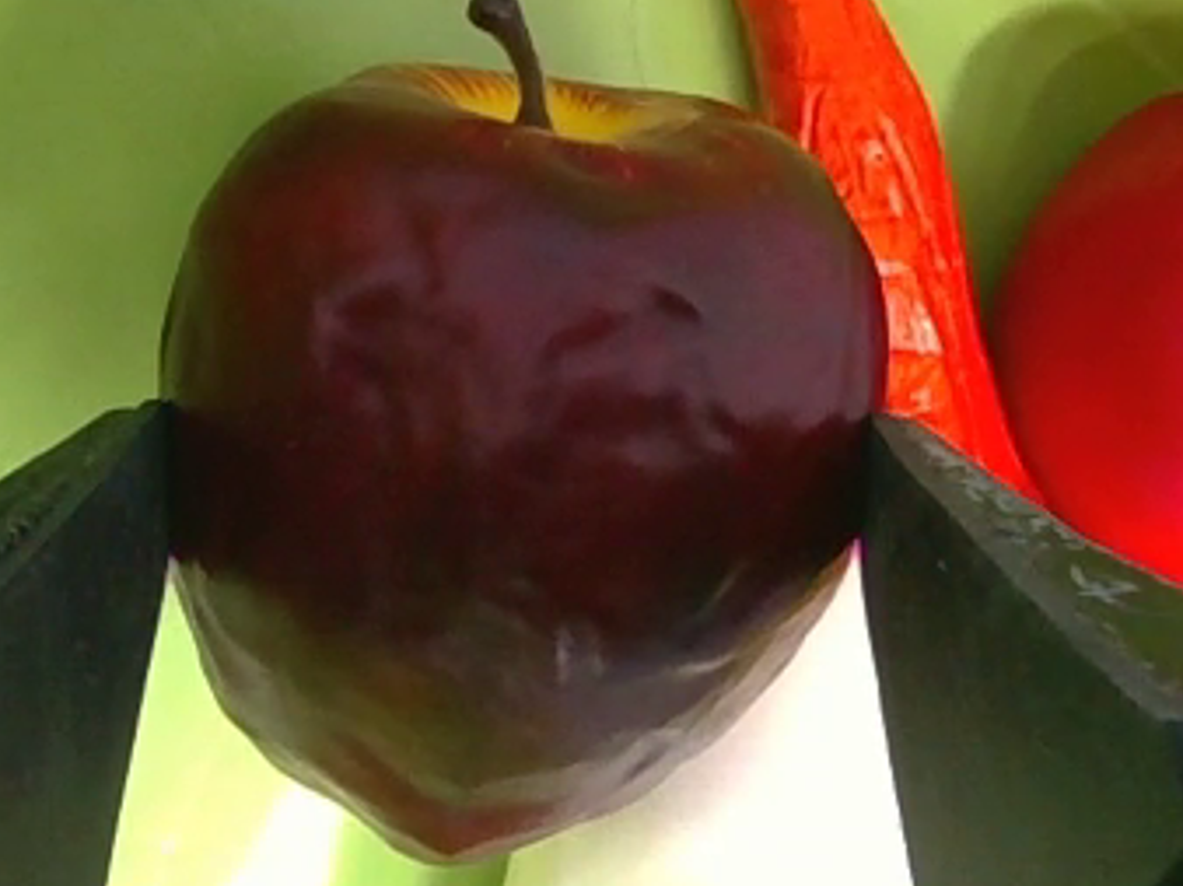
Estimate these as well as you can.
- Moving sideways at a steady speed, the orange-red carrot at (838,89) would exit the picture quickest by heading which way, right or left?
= right
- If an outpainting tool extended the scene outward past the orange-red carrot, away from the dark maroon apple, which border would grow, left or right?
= right
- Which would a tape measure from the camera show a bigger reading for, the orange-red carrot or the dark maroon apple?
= the orange-red carrot
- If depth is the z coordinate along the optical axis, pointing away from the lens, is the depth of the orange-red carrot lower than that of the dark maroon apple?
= no
